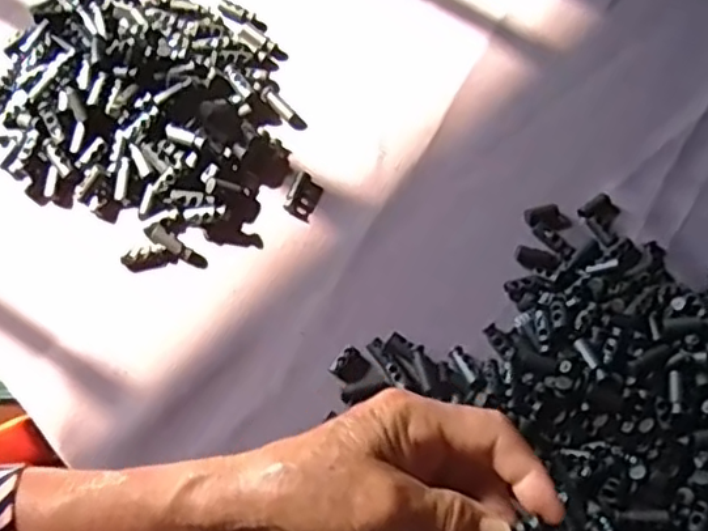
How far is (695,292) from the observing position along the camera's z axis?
42.2 cm

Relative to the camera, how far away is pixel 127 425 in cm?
38.9

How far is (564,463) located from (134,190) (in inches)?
10.74

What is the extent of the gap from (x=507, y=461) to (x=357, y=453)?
0.063 metres

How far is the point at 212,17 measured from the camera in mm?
460

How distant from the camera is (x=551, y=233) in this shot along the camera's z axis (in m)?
0.434

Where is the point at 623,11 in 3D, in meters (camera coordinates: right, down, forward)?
(0.170, -0.161, 0.489)

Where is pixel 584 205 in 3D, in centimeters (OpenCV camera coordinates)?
(13.1, -3.4, 44.2)

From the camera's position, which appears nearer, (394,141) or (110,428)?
(110,428)

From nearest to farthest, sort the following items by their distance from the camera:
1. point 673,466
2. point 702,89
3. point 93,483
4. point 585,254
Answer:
1. point 93,483
2. point 673,466
3. point 585,254
4. point 702,89

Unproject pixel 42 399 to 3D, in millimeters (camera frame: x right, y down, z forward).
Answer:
(-166, 72, 393)

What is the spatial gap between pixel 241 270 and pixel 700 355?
24.5 cm

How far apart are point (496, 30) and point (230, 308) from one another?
0.787ft

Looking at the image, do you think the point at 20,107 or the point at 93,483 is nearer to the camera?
the point at 93,483

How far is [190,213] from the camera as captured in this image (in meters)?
0.413

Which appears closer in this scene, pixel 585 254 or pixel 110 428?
pixel 110 428

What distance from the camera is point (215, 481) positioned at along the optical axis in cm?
29.7

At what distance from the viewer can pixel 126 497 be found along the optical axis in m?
0.303

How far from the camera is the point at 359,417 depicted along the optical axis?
308 mm

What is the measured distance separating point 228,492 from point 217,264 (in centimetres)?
15.8

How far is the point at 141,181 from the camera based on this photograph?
0.419 meters

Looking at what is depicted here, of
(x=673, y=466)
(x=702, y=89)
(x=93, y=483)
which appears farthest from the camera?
(x=702, y=89)
